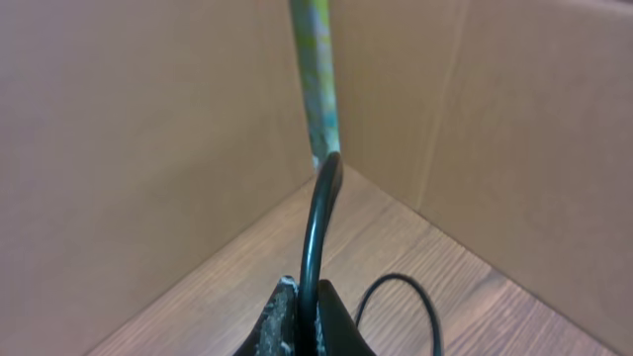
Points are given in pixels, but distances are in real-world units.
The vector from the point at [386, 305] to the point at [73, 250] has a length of 465 millimeters.
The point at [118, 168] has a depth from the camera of 406 millimeters.
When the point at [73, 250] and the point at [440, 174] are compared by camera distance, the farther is the point at [440, 174].
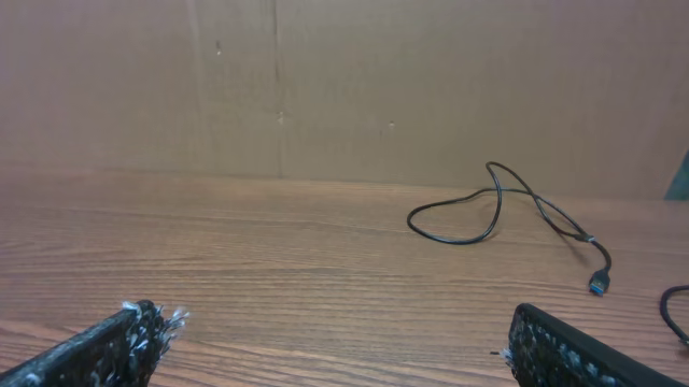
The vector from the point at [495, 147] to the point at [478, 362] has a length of 391 millimeters.
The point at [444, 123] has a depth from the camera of 579 millimeters.
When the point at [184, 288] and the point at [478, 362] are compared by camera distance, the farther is the point at [184, 288].
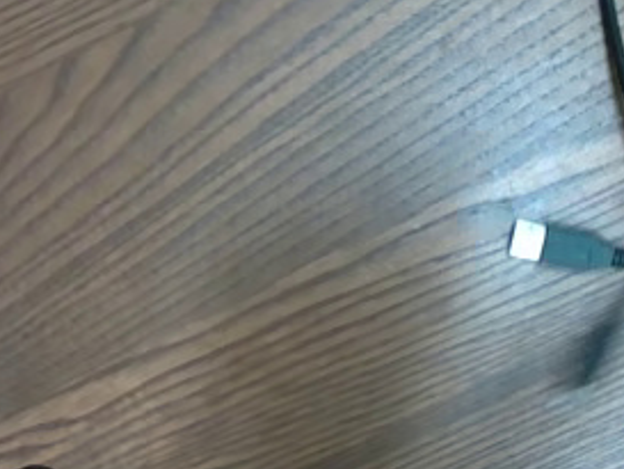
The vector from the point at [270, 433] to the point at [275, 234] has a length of 81 millimeters.
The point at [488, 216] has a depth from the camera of 294 millimeters.
